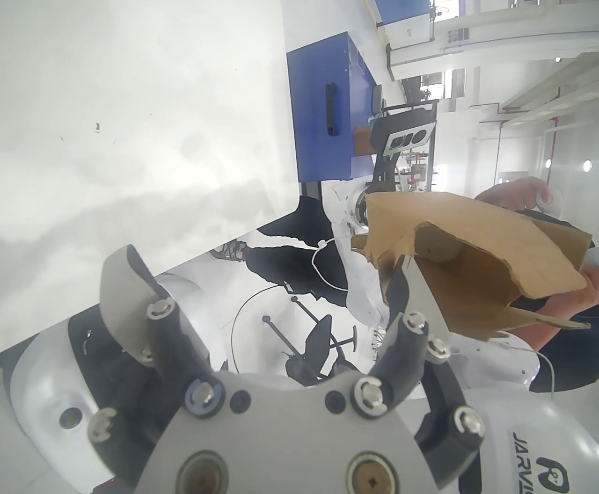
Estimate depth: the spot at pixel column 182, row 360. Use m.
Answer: 0.063
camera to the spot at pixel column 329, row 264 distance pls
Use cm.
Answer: 87.9
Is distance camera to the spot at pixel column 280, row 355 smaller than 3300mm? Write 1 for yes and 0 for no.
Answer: 1
